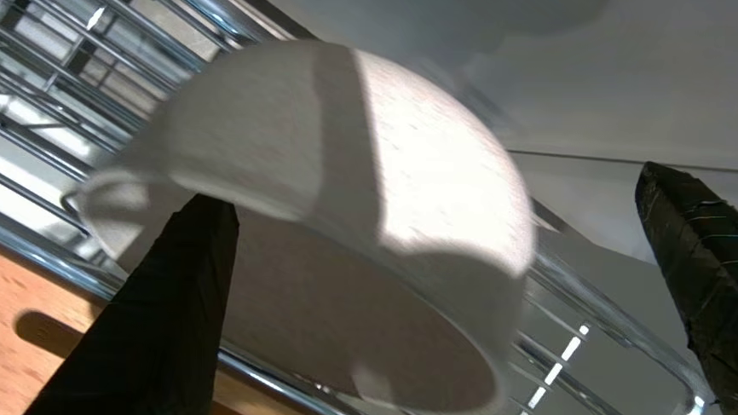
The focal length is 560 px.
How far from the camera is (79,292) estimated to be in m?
0.153

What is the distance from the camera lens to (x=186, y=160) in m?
0.103

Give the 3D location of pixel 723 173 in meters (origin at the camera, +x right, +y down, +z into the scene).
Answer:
(0.191, -0.019, 0.289)

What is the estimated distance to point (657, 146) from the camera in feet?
1.028

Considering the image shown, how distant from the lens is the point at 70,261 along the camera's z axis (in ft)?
0.503

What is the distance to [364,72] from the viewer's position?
12.4 centimetres

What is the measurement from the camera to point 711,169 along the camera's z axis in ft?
0.970

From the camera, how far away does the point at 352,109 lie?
116mm

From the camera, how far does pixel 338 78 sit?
0.121 meters

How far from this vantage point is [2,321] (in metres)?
0.149
